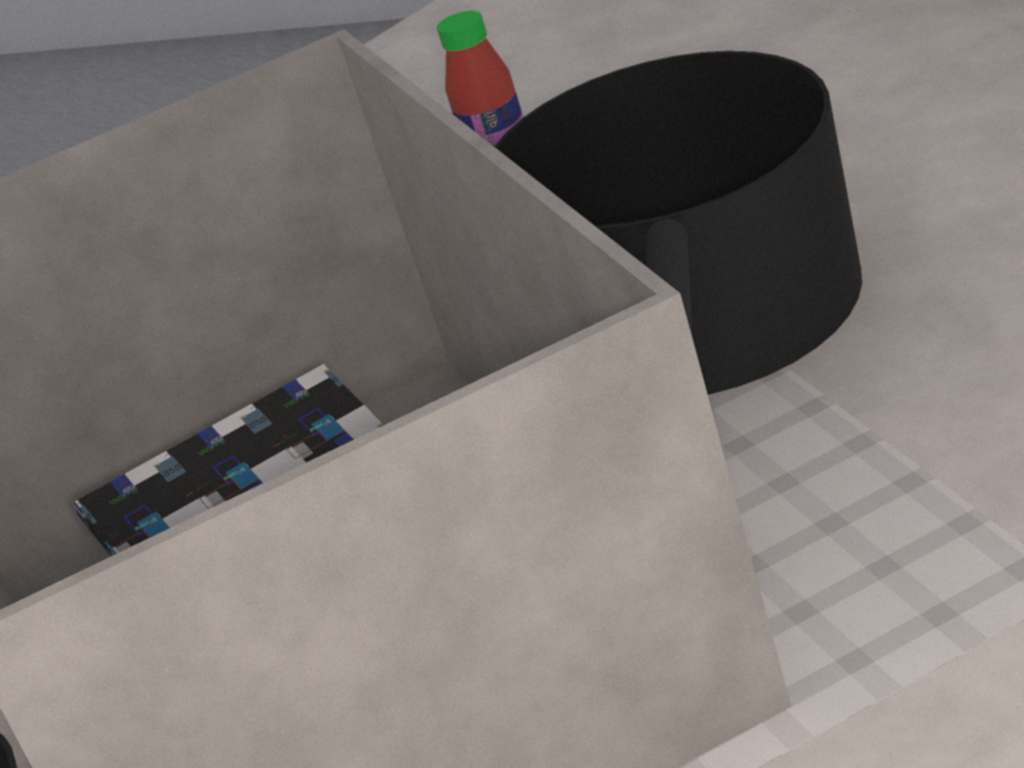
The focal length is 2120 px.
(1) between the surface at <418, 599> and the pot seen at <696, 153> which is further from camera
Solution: the pot seen at <696, 153>
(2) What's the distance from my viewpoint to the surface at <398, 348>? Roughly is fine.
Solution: around 1249 mm
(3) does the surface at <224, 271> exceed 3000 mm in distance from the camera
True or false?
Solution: false
